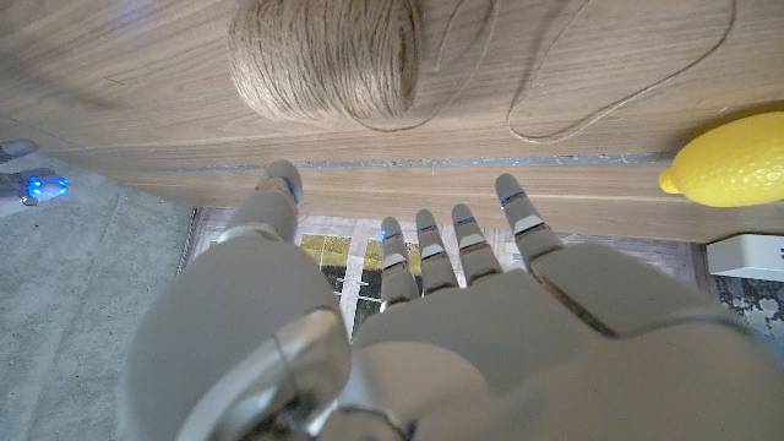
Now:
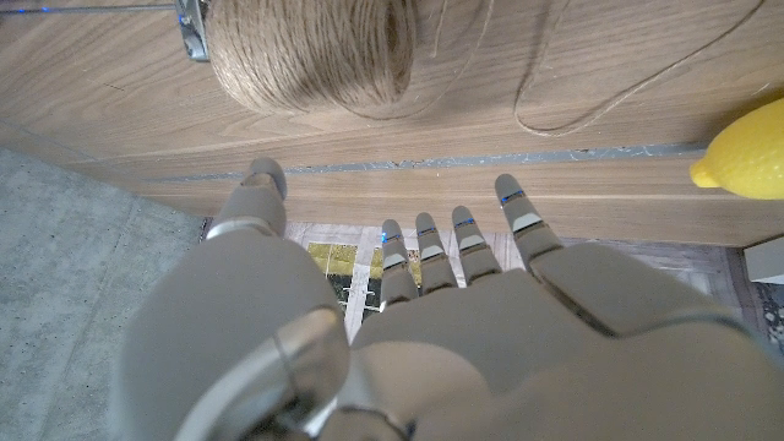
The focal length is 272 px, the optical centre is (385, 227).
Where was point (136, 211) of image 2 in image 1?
[123, 200]
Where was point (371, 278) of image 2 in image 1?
[365, 270]
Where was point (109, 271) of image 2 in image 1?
[96, 261]
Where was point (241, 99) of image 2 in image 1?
[258, 109]
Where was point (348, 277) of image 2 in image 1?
[342, 268]
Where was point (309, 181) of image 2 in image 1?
[306, 176]
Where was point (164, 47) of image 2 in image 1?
[172, 47]
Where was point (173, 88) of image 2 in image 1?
[176, 85]
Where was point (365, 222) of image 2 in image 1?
[359, 214]
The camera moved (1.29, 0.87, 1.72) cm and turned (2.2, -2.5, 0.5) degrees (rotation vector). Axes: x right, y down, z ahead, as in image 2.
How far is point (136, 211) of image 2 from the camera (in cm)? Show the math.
Match in image 1: (123, 200)
Lens distortion: small
Corrected for the turn = (123, 200) rotated by (-2.2, 2.5, -0.5) degrees = (145, 214)
Shift in x = 145 - 136 = 9 px, too small to triangulate
Estimated depth ≈ 81.2 cm
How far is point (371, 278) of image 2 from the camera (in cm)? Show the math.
Match in image 1: (365, 270)
Lens distortion: small
Corrected for the turn = (365, 270) rotated by (-2.2, 2.5, -0.5) degrees = (377, 281)
Shift in x = 377 - 371 = 6 px, too small to triangulate
Estimated depth ≈ 61.6 cm
